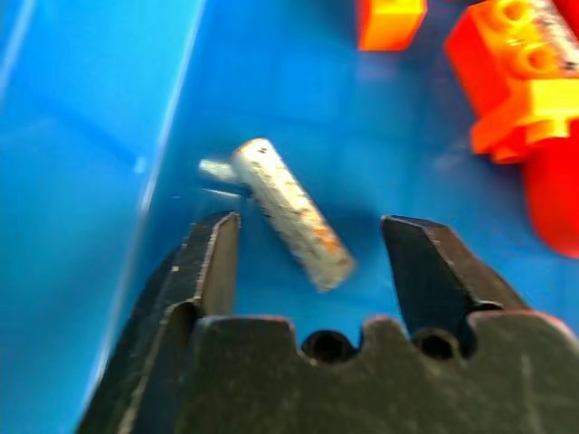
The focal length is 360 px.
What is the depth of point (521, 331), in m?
0.06
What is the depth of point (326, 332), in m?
0.06
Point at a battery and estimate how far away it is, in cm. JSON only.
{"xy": [296, 219], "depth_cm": 9.8}
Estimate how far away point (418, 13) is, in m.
0.10
